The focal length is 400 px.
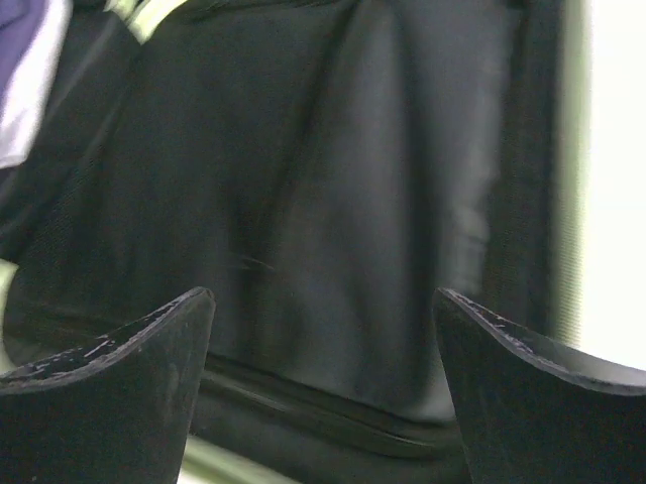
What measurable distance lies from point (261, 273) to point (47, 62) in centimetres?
32.2

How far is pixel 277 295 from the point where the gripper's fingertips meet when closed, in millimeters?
213

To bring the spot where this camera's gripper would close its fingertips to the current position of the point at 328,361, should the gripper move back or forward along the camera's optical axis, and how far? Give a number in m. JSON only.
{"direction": "forward", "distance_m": 0.169}

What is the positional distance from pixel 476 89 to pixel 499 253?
0.533ft

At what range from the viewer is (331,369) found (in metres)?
0.315

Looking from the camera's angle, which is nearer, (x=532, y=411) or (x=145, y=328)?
(x=532, y=411)

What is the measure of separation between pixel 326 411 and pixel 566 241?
223 mm

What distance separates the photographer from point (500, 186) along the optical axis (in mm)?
323

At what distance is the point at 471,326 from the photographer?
0.108 meters

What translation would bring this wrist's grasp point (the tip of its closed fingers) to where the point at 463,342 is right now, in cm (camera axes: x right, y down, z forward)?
(4.2, 0.9, -3.4)

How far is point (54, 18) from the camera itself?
41.2 cm

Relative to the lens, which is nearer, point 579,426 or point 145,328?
point 579,426

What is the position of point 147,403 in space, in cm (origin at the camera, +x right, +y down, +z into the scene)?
(-4.2, 3.7, 9.3)

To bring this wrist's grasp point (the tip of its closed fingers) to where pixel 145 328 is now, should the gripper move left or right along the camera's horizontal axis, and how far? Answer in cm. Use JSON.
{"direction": "left", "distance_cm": 4.5}

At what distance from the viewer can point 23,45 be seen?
391 mm

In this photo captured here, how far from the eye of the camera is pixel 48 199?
1.385 feet

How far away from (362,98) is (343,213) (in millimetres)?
116

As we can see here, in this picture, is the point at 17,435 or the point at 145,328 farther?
the point at 145,328

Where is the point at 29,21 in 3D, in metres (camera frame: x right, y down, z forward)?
(-0.298, -0.225, 0.393)

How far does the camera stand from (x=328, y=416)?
302 mm

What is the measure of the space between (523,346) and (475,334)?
0.018m

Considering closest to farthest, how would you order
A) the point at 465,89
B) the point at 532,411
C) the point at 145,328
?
the point at 532,411
the point at 145,328
the point at 465,89

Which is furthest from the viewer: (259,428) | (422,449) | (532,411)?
(259,428)

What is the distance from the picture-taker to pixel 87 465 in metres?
0.072

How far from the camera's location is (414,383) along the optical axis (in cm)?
28.9

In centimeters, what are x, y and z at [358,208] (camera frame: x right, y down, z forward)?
(2.9, -3.5, 36.3)

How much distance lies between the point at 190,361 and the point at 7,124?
41.2 cm
